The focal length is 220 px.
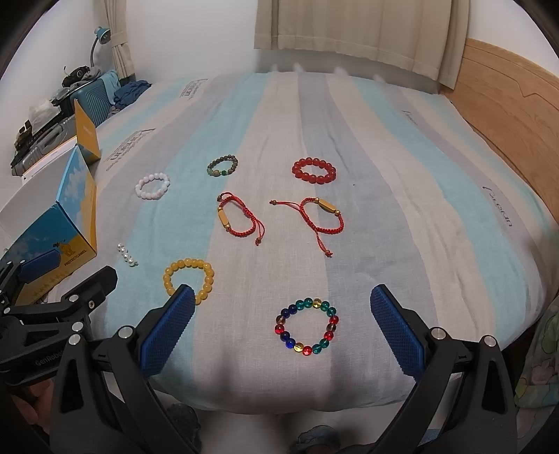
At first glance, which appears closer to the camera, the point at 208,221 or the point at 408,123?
the point at 208,221

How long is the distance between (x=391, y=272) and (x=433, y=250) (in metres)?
0.095

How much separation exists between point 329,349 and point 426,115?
107.8 cm

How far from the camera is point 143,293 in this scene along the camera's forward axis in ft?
0.726

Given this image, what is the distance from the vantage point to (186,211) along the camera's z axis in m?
0.309

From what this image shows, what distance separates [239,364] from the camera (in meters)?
0.183

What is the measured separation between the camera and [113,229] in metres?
0.277

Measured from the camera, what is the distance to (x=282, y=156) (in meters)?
0.419

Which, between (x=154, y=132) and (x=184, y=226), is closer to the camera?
(x=184, y=226)

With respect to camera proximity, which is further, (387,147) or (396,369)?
(387,147)

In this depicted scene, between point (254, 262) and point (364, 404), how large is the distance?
216 mm

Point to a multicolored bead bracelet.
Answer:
[306, 326]

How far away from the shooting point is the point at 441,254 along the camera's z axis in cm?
27.1

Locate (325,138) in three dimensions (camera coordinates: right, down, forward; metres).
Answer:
(0.098, -0.217, 0.487)

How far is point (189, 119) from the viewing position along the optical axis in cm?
58.9

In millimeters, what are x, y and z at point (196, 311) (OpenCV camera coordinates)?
(-99, 93, 214)

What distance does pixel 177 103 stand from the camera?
0.737 metres

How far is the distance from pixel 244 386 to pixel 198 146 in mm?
475
